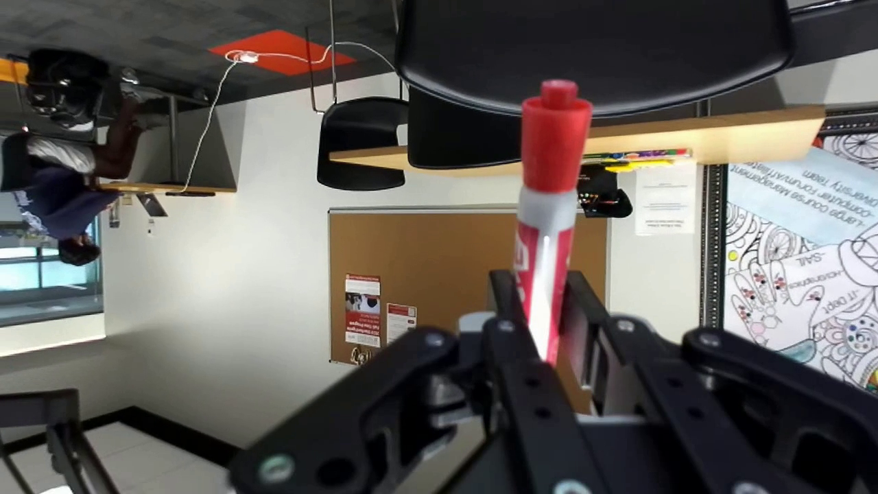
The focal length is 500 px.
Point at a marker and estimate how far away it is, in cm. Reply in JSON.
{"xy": [549, 206], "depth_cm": 14.4}
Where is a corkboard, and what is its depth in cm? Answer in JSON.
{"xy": [411, 260], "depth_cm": 293.9}
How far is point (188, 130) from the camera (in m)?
3.896
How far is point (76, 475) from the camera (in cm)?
40.2
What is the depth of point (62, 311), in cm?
472.4
